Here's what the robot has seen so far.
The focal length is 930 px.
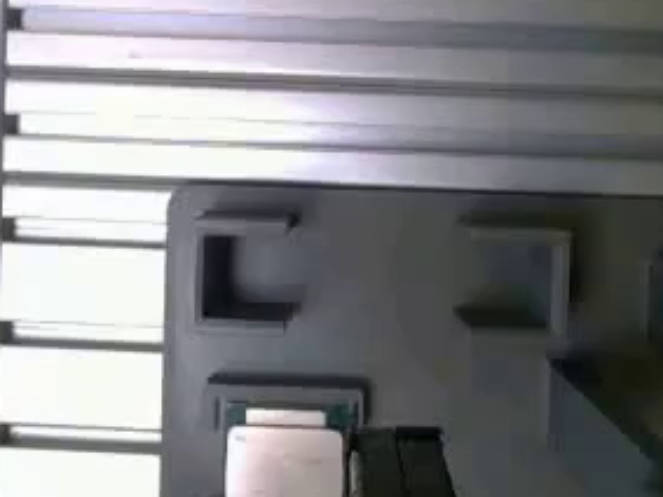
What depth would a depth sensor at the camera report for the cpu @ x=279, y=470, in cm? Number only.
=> 33.8
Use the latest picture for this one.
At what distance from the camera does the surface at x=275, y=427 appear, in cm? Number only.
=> 33.7
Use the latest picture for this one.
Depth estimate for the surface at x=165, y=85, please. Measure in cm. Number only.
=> 34.5
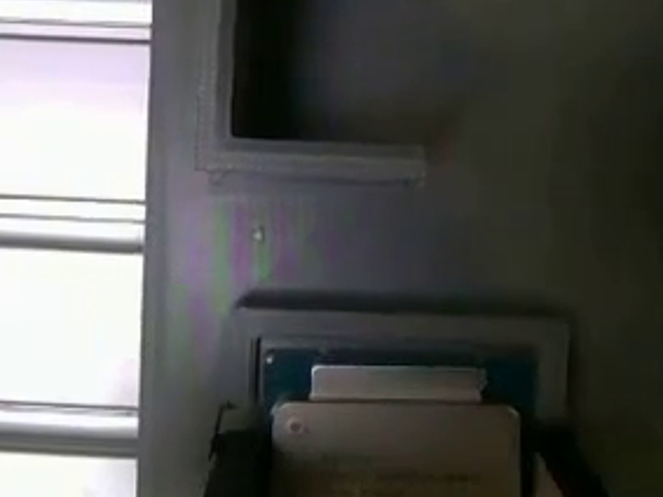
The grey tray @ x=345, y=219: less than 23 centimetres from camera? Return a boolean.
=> true
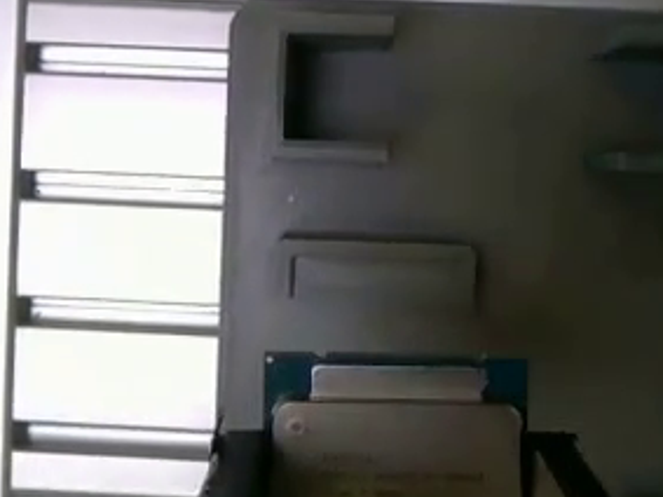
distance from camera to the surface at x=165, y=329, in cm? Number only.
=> 29.2
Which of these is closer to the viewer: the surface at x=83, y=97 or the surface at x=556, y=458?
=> surface at x=556, y=458
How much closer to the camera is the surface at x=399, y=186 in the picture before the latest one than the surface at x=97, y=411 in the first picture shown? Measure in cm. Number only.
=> 19.1
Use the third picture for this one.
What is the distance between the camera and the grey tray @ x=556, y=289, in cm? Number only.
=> 28.3
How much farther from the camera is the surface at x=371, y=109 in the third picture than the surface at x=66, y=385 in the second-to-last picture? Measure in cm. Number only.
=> 9.8
